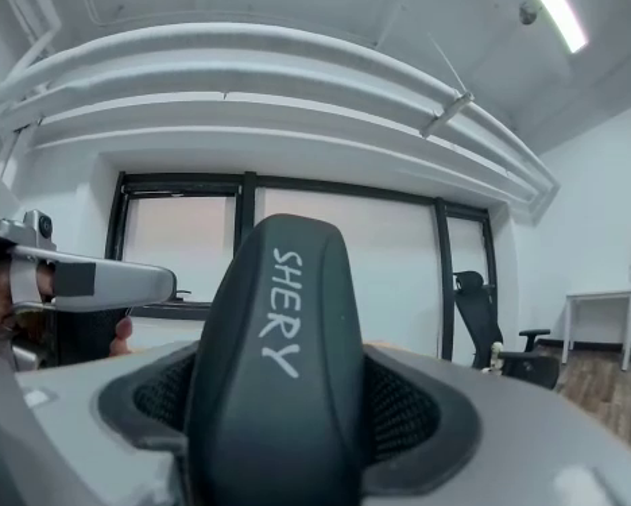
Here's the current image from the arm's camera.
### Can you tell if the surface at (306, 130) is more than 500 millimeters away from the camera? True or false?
True.

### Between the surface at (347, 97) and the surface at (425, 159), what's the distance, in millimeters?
About 869 millimeters.

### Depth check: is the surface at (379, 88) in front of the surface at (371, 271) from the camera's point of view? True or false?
True.

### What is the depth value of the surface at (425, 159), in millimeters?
About 1436 millimeters.

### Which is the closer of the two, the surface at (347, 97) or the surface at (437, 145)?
The surface at (347, 97).

